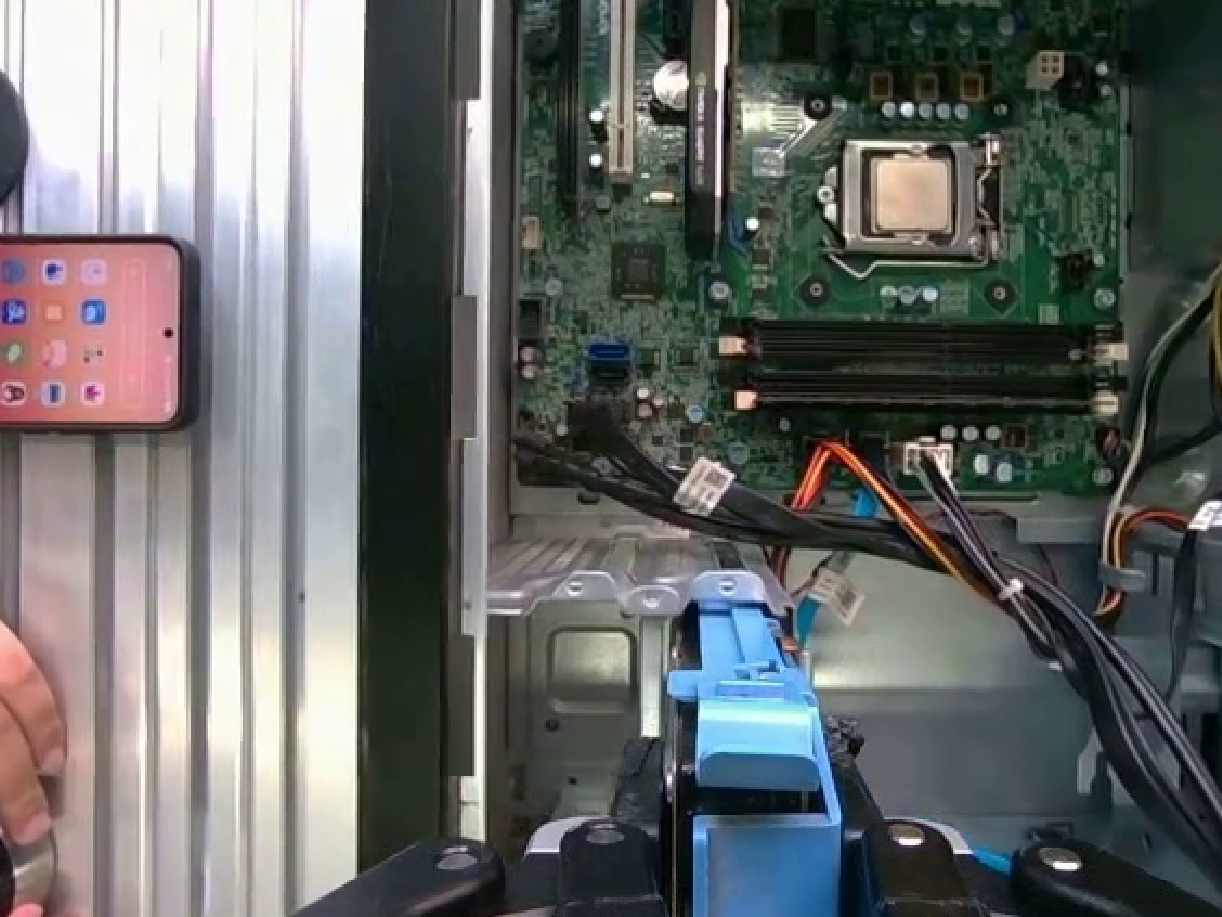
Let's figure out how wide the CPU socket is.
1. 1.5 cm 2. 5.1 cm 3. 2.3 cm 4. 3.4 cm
2.
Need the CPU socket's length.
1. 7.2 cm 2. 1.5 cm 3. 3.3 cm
1.
